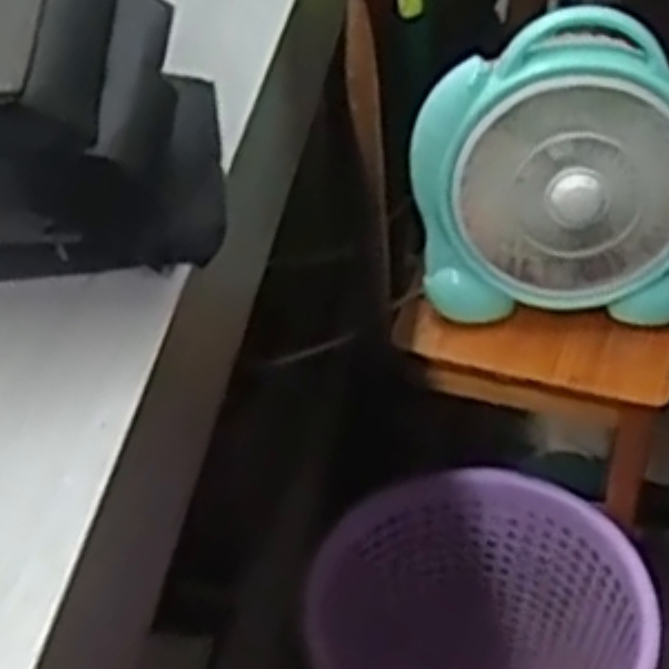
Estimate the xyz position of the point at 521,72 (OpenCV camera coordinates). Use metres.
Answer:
(0.133, -0.186, 0.874)

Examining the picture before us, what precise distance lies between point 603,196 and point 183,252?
1.356 ft

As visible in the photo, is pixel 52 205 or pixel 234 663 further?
pixel 234 663

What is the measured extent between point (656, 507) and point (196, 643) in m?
0.553

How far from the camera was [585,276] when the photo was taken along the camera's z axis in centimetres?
97.0

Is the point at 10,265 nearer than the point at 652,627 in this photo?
Yes

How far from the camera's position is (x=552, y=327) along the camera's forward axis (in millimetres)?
969

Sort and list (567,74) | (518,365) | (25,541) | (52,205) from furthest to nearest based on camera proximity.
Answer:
1. (518,365)
2. (567,74)
3. (52,205)
4. (25,541)

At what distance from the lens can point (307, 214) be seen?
3.408 ft

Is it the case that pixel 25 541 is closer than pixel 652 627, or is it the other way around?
pixel 25 541

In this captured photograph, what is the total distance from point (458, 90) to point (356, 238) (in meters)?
0.206

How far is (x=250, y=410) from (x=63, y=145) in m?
0.544

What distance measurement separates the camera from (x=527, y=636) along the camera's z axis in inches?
43.41

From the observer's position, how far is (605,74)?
34.07 inches

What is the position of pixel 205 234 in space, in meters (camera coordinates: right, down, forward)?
(-0.062, -0.048, 0.603)

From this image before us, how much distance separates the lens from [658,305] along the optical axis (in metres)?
0.964

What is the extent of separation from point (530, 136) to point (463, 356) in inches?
7.05

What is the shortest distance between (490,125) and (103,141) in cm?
43.3

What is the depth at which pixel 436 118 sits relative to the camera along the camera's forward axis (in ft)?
2.961

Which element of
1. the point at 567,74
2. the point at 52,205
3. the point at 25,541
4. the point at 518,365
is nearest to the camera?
the point at 25,541

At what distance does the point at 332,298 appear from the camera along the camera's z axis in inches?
41.42

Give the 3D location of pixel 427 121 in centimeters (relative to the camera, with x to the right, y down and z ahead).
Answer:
(6.8, -15.6, 90.5)

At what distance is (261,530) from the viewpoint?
3.425 feet
